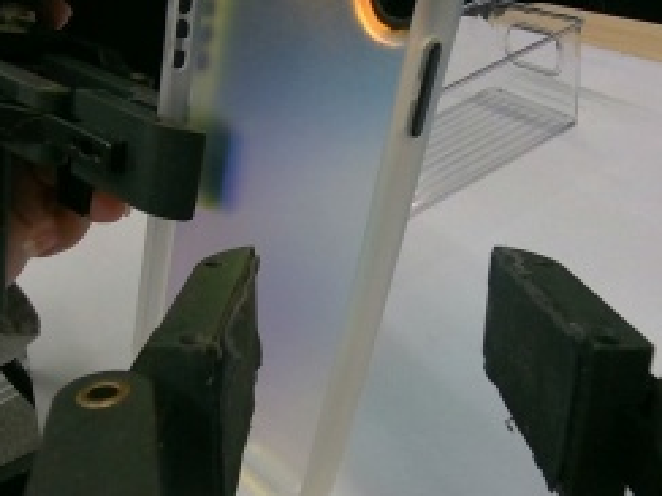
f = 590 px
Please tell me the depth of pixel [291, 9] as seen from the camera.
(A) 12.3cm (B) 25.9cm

(A)

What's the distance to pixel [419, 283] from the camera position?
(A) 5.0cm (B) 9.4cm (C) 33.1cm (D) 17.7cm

(C)

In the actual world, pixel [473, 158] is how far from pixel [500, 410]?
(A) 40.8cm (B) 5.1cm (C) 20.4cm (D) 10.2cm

(C)

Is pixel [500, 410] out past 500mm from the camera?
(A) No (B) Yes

(A)

